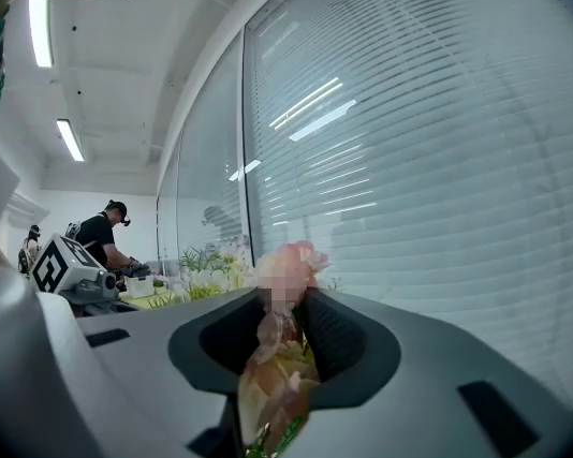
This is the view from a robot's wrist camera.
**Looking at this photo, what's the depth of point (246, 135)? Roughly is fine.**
approx. 46 centimetres

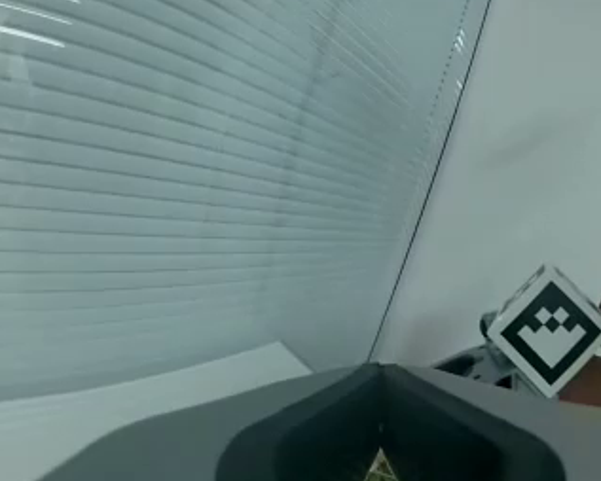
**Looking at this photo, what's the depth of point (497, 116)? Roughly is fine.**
approx. 56 centimetres

